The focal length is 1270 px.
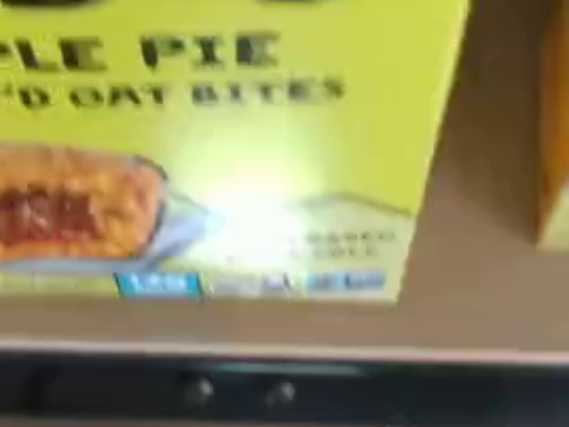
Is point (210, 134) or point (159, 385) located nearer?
point (210, 134)

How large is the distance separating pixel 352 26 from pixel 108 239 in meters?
0.087

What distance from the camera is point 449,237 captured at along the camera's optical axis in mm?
308

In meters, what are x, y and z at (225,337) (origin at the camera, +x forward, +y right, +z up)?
(0.299, -0.014, -0.029)

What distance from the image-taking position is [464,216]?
0.310m

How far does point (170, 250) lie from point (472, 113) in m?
0.092

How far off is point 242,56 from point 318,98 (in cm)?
1.8

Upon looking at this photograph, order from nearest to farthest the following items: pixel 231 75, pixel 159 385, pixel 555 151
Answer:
pixel 231 75
pixel 555 151
pixel 159 385

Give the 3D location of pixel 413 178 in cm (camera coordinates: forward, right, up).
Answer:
(24.6, 2.4, 0.6)

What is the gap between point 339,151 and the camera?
236mm

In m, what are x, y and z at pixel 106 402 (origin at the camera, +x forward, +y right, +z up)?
(0.335, -0.047, -0.050)

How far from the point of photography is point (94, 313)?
0.299 m

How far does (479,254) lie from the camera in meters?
0.306

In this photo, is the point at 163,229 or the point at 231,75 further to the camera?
the point at 163,229

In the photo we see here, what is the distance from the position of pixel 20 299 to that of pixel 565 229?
12.8cm

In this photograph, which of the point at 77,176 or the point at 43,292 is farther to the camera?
the point at 43,292

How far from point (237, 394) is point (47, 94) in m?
0.126

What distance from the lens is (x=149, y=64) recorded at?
20.9 cm

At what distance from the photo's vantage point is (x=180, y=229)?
0.263m

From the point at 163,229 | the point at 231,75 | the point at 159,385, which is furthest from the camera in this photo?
the point at 159,385

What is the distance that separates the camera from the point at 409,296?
11.87 inches

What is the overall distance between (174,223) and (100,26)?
0.067 meters

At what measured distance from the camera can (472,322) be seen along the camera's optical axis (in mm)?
299
